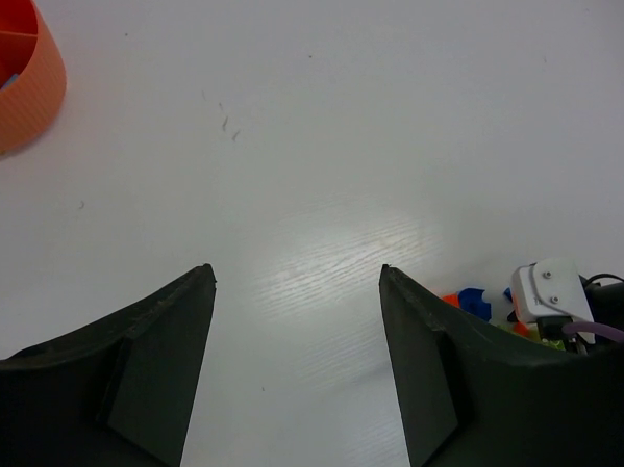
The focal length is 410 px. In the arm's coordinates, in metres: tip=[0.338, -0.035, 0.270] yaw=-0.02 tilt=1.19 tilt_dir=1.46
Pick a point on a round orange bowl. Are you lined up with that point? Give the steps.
Round orange bowl: pixel (14, 115)
Spot straight below the gripper: (247, 325)
Error right in the image: about -0.200 m
Error up in the image: about 0.160 m
Image right, in the arm's axes = (cos(yaw), sin(yaw)) = (cos(-0.02), sin(-0.02)) = (1.000, -0.020)
Image up, in the arm's axes = (-sin(yaw), cos(yaw)) = (0.020, 1.000)
Move = error right * image right + error up * image up = -0.200 * (1.000, -0.020) + 0.160 * (0.020, 1.000) = (-0.197, 0.164) m
Goal = tip + move = (0.338, -0.035) + (-0.197, 0.164) = (0.141, 0.129) m
Distance to move = sqrt((-0.197)^2 + 0.164^2) = 0.256 m
Lined up (within 0.02 m)? 0.256 >= 0.02, so no
